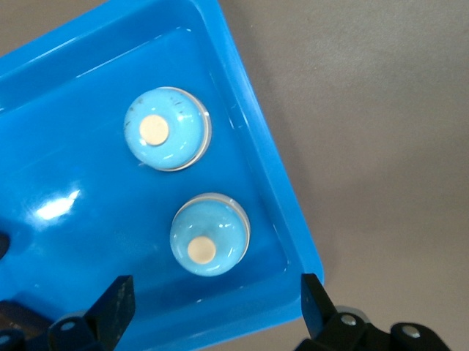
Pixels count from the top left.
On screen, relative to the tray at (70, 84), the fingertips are lower.
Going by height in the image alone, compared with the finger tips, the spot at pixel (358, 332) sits lower.
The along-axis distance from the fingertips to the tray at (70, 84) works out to 3.4 in.
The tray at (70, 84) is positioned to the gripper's left.
